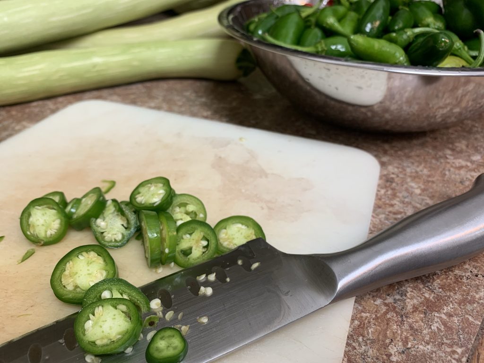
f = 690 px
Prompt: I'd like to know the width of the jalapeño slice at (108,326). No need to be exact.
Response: 3 centimeters

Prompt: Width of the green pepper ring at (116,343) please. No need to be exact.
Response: 3 centimeters

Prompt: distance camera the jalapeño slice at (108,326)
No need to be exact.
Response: 31 centimeters

